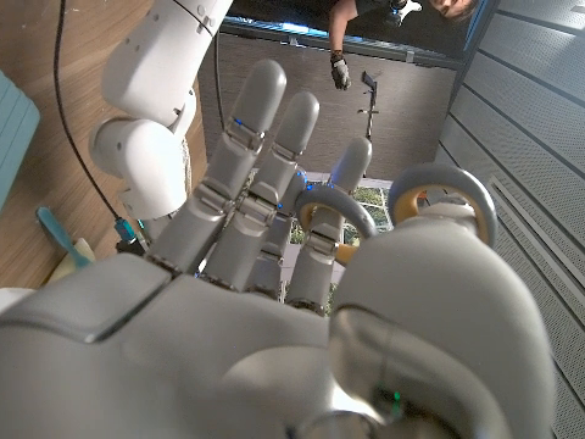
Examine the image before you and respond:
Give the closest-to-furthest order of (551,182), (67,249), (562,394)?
(67,249)
(562,394)
(551,182)

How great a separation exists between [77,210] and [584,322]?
65.85 inches

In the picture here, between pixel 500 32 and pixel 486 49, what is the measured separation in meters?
0.11

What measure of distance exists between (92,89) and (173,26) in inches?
7.99

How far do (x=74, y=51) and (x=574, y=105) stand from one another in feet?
5.80

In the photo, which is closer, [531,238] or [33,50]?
[33,50]

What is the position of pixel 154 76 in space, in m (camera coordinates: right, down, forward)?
(-0.143, -0.137, 0.291)

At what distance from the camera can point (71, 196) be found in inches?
14.62

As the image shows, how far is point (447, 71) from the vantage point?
6.575ft

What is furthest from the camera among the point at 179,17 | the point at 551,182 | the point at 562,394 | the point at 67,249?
the point at 551,182

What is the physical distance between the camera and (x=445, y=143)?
84.09 inches

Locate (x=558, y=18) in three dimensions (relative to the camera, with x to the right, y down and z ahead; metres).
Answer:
(1.297, -0.898, 1.307)

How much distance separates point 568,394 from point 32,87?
181.2 centimetres

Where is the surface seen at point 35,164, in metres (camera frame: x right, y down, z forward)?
(-0.288, -0.057, 0.315)

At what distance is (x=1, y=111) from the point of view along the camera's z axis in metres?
0.23

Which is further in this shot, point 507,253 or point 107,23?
point 507,253

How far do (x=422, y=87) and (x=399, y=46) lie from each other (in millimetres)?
320

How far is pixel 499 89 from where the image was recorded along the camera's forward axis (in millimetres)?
1642

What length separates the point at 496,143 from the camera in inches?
63.41

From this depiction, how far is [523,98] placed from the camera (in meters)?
1.45

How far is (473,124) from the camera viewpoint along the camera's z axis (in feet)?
6.02

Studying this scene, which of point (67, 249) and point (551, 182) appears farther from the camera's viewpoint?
point (551, 182)

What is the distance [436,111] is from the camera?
82.69 inches
